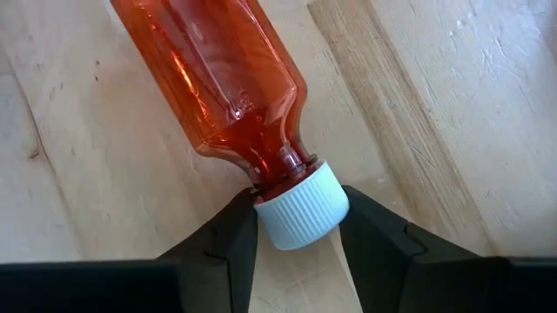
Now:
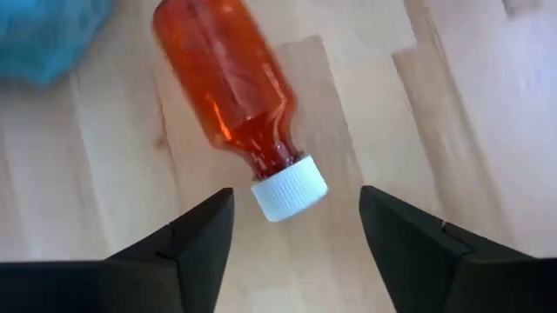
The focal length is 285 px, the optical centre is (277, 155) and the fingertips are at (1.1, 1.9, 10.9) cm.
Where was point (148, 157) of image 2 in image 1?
[20, 172]
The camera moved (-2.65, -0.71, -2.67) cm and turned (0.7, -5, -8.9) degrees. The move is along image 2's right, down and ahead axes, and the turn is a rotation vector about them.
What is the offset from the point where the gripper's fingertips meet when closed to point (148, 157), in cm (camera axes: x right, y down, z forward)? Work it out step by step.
Same point in image 1: (20, 172)
Lens distortion: small
With the camera's turn undone = (20, 172) rotated by (-0.7, 5, 8.9) degrees = (62, 139)
Disparity in x = 62 - 148 = -86 px
Pixels from centre = 62 - 277 = -215 px
Depth = (focal length * move right - pixels from centre * move ahead) / disparity = (285 * (-2.65) - (-215) * (-2.67)) / (-86) = (-755.25 - 574.05) / (-86) = -1329.3 / (-86) = 15.5 cm
Right of the camera = (x - centre x) * depth / focal length = (148 - 277) * 15.5 / 285 = -7.0 cm
Down from the camera = (y - centre y) * depth / focal length = (157 - 155) * 15.5 / 285 = 0.1 cm
Offset = (right, down, depth) - fingertips = (-7.0, 0.1, 15.5) - (1.1, 1.9, 10.9) = (-8.1, -1.8, 4.6) cm
Between the fingers? no
